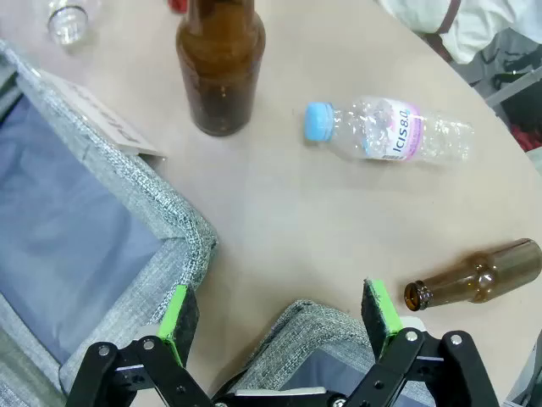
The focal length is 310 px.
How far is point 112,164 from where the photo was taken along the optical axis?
160 mm

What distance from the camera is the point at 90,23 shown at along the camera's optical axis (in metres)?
0.259

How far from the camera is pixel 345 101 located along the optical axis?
0.944 ft

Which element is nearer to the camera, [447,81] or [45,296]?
[45,296]

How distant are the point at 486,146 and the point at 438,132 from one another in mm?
134

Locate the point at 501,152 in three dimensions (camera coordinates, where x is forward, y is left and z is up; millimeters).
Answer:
(317, -300, 77)

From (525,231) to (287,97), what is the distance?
35.0 centimetres

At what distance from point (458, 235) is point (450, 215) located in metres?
0.024

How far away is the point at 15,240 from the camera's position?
0.215 metres

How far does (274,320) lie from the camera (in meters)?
0.252

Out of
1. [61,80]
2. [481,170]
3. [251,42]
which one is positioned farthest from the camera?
[481,170]

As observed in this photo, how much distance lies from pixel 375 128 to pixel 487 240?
0.662ft

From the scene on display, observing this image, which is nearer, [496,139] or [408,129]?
[408,129]

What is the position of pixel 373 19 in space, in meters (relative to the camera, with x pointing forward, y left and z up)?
(0.310, -0.124, 0.232)

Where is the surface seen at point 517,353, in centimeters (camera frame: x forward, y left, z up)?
(28.8, -33.4, -19.3)

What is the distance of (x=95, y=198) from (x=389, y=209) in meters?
0.269

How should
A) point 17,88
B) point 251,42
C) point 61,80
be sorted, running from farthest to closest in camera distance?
point 17,88 > point 61,80 > point 251,42

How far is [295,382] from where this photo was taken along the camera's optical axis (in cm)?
24.1

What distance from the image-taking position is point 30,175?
8.93 inches

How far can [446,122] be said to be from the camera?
24.8cm

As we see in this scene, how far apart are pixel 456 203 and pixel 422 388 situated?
0.200 meters

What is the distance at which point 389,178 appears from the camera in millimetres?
284

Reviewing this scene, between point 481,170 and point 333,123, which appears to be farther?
point 481,170
